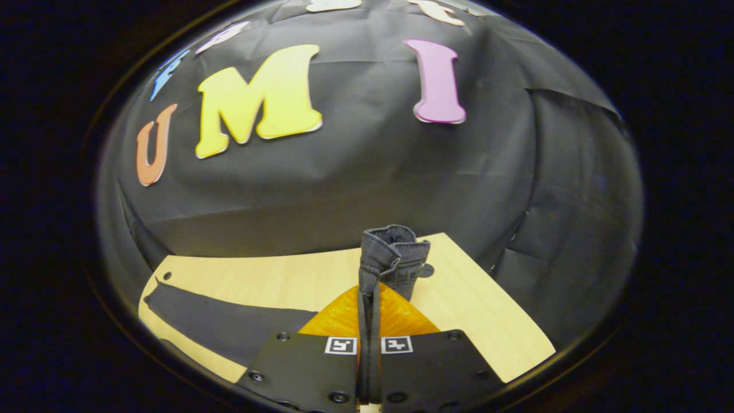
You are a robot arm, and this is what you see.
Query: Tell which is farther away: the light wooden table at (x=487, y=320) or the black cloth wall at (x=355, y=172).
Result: That would be the black cloth wall.
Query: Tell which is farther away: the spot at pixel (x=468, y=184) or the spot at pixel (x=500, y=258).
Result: That would be the spot at pixel (x=500, y=258).
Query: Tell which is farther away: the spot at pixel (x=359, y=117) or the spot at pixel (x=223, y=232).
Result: That would be the spot at pixel (x=223, y=232).
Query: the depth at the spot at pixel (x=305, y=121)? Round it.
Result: 0.38 meters, roughly.
